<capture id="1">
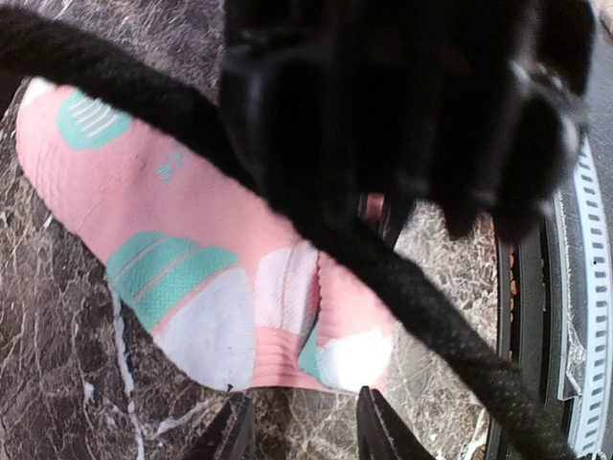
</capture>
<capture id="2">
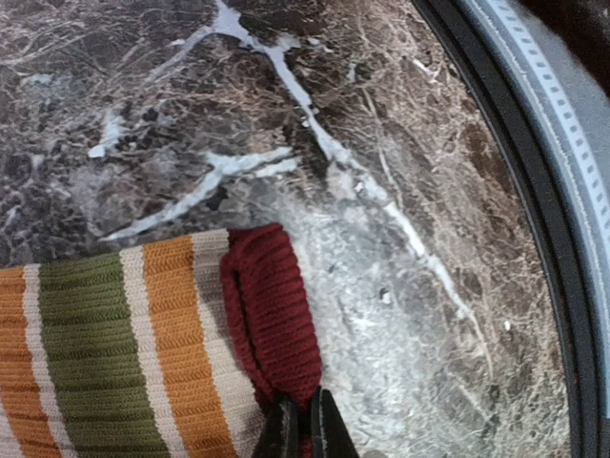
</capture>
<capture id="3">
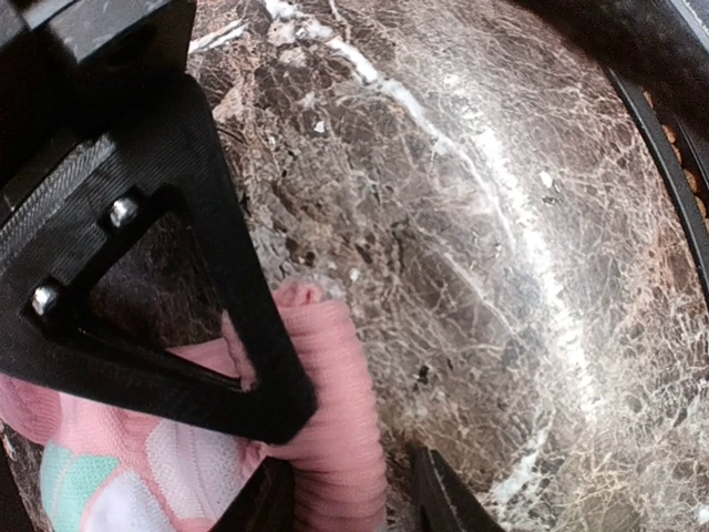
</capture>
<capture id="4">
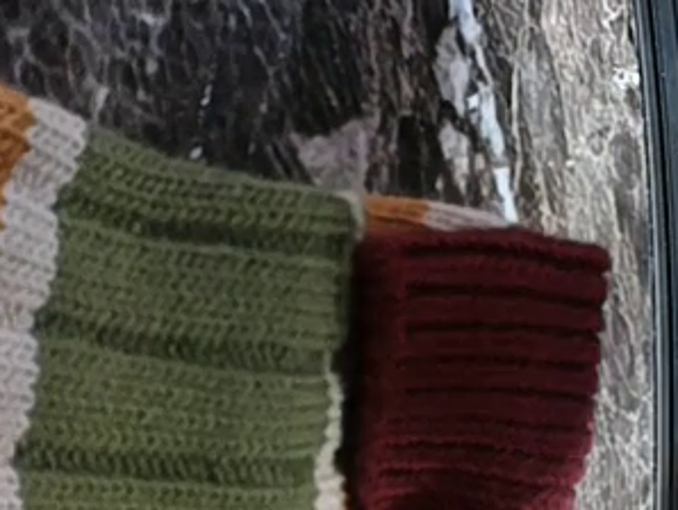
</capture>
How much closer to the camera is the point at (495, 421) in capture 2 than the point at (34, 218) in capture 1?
0.029 meters.

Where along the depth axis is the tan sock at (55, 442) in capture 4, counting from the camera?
Around 0.061 meters.

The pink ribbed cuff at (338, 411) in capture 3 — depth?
Around 0.086 meters.

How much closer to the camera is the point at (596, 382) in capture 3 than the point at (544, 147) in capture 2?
0.068 meters.

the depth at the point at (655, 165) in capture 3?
Around 0.091 meters.

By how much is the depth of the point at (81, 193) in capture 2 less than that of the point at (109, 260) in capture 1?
0.050 meters.

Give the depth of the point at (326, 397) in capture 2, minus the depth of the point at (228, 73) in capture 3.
-0.040 meters.

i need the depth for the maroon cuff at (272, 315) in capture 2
Around 0.091 meters.

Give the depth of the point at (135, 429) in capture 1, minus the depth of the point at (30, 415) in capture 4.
0.069 meters.

